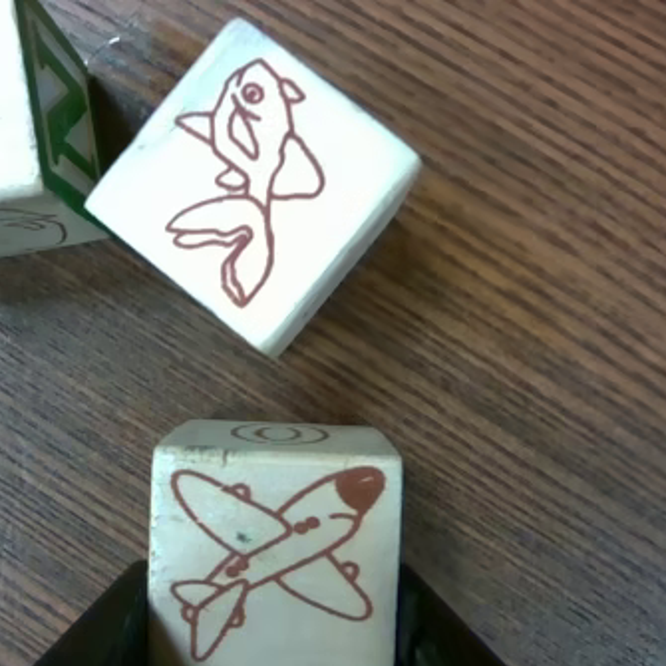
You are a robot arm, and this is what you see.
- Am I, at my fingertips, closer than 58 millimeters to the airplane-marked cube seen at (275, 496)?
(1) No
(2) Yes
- 2
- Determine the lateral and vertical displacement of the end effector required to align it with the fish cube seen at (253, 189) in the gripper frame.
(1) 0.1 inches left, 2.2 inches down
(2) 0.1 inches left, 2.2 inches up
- 2
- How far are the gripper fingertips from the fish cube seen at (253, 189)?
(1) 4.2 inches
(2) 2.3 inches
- 2
